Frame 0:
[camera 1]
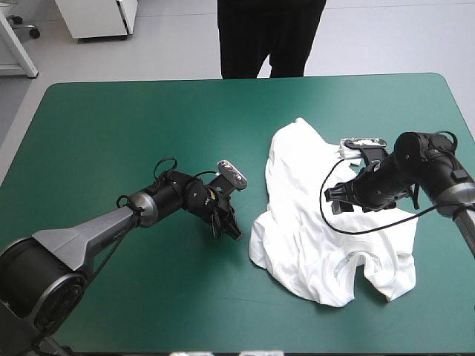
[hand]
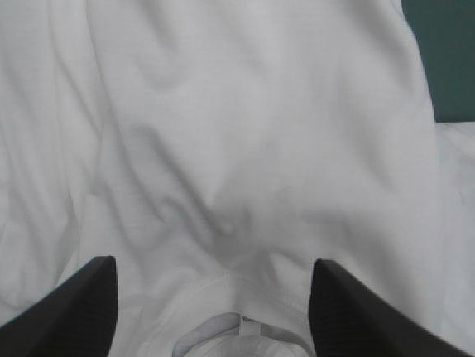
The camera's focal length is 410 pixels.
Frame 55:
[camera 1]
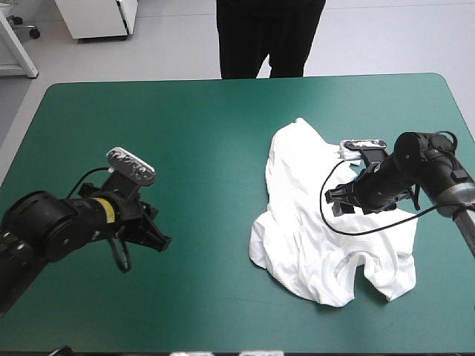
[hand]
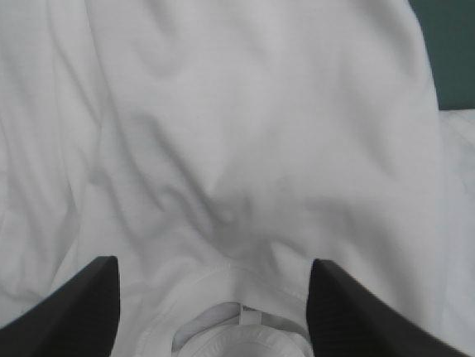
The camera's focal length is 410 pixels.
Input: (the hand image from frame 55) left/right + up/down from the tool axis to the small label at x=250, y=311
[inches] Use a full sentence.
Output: The horizontal and vertical correction to target the small label at x=250, y=311 is 0.9in to the right and 3.0in down.
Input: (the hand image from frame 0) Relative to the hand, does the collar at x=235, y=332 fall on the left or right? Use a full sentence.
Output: To line up with the collar at x=235, y=332, the gripper must shift right.
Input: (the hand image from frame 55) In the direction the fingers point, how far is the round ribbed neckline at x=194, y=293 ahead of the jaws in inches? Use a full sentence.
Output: The forward distance from the fingertips along the approach axis to the round ribbed neckline at x=194, y=293 is 3.5in.
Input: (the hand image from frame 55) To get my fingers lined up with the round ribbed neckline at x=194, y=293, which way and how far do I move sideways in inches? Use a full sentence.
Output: The horizontal offset in the image from the tool tip to the round ribbed neckline at x=194, y=293 is 0.4in to the left.
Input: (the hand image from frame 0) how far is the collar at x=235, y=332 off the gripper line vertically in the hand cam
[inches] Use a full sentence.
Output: On the wrist cam picture, the collar at x=235, y=332 is away from where the fingers aim, vertically, by 3.6in down.
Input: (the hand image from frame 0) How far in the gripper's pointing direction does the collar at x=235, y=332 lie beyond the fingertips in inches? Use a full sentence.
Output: The gripper's remaining advance to be level with the collar at x=235, y=332 is 3.3in.
